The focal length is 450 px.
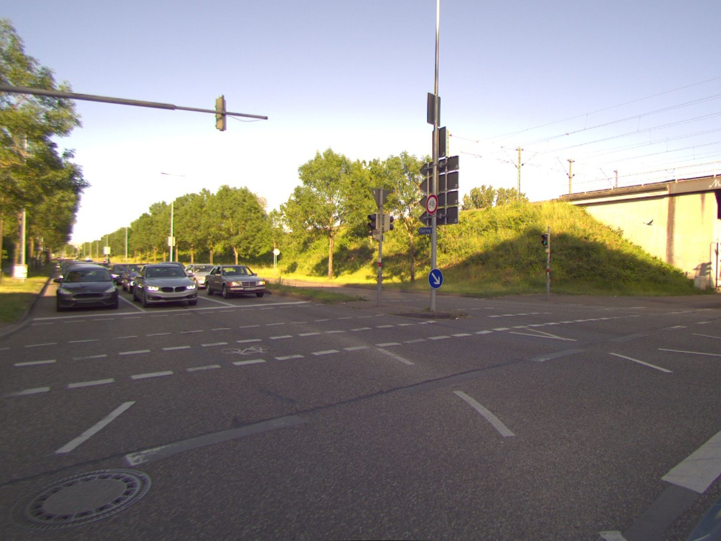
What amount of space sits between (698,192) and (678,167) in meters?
1.99

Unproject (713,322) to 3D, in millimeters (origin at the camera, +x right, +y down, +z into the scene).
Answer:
(9851, 1398, 12049)

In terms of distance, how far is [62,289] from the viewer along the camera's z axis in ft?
49.8

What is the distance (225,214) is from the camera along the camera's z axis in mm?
53268

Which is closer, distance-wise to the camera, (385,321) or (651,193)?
(385,321)

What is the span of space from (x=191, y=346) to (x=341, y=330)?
322 centimetres

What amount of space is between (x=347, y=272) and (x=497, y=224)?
50.9 feet

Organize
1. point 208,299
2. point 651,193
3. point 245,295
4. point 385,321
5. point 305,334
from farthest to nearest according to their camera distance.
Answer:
point 651,193
point 245,295
point 208,299
point 385,321
point 305,334

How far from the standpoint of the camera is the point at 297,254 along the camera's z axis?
62.3 m

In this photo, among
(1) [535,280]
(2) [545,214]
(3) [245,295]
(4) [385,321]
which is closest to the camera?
(4) [385,321]

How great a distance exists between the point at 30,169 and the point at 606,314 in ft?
68.8

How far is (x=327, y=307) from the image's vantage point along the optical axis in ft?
50.3

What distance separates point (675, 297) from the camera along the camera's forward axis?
70.8 ft

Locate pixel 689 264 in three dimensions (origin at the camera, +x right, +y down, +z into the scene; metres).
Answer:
(21.16, -0.34, 27.81)

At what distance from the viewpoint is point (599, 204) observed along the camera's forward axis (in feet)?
108

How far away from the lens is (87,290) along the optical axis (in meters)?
15.2

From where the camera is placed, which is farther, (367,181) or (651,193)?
(367,181)

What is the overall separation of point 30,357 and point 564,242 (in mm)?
29045

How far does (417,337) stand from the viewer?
9184 millimetres

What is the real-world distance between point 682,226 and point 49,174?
34288mm

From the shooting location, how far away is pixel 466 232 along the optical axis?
3553cm

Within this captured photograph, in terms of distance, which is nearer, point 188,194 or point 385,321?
point 385,321

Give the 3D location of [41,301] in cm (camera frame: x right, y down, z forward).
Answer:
(-1269, 119, 1847)
